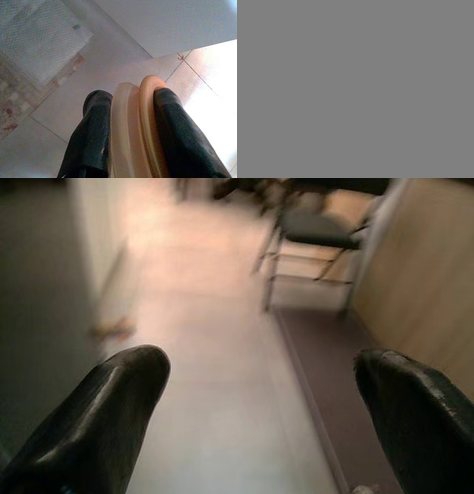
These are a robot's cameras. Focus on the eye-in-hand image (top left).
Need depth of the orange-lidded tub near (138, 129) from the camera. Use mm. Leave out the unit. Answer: 68
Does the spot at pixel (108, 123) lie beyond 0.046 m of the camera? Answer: yes
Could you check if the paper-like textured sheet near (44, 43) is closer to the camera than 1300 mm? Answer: yes
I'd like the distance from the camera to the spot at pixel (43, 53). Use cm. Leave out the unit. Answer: 58.4
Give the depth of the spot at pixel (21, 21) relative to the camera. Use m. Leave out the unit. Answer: 0.561
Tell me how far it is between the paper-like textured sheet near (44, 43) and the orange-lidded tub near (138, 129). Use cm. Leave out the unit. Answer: 61.1
